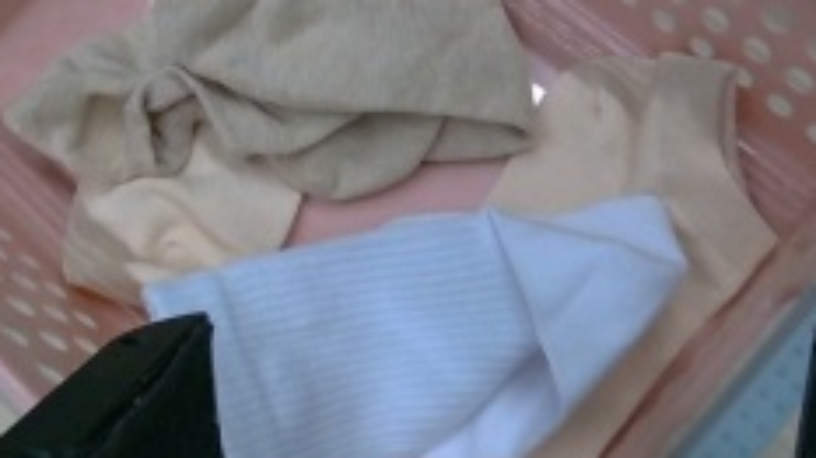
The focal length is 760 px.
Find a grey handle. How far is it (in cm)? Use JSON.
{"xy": [726, 452], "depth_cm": 15.8}
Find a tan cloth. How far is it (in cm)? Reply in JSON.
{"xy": [316, 54], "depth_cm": 24.2}
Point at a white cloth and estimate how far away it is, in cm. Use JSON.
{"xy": [404, 347], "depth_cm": 22.6}
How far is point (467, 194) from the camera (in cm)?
25.8
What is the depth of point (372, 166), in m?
0.254
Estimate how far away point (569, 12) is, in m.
0.264
